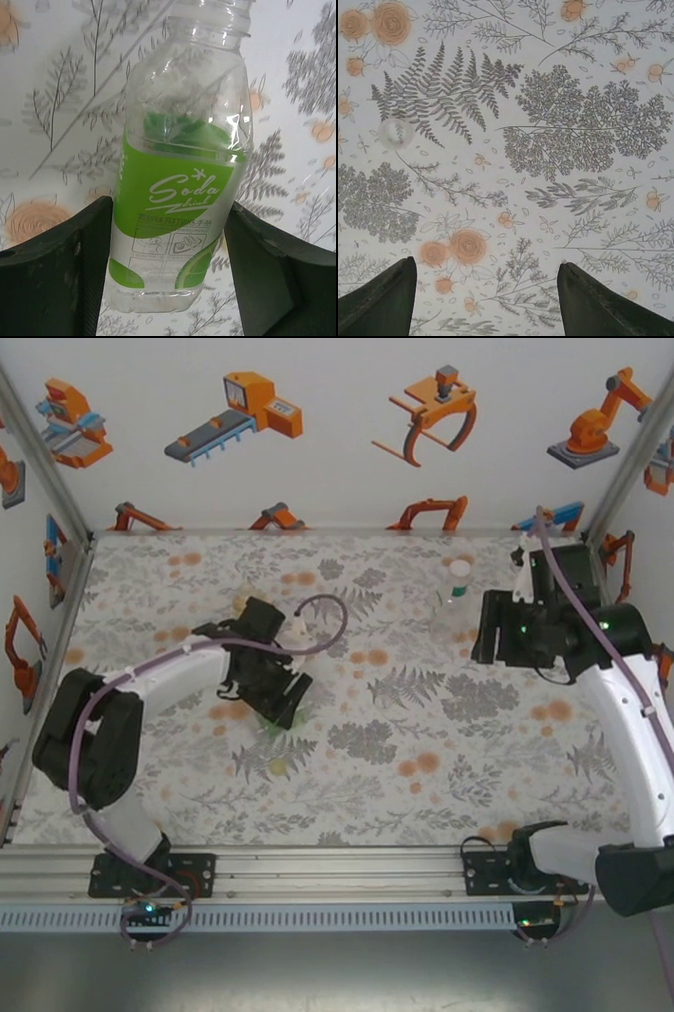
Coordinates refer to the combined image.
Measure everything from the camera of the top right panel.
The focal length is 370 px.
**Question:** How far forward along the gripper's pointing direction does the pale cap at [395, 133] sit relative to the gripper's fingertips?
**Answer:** Close to 0.240 meters.

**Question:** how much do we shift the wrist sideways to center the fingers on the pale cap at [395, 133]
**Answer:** Best guess: 0.100 meters to the left.

